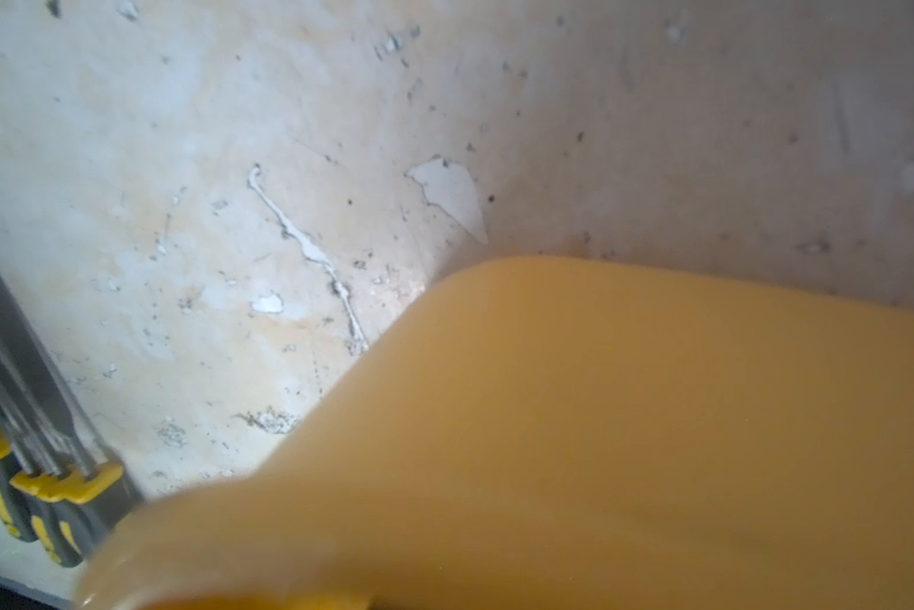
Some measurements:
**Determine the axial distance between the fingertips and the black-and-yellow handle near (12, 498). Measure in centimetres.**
~5.5 centimetres

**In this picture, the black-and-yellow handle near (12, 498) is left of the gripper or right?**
left

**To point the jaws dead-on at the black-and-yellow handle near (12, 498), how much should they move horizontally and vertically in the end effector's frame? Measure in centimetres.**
21.6 centimetres left and 7.7 centimetres down

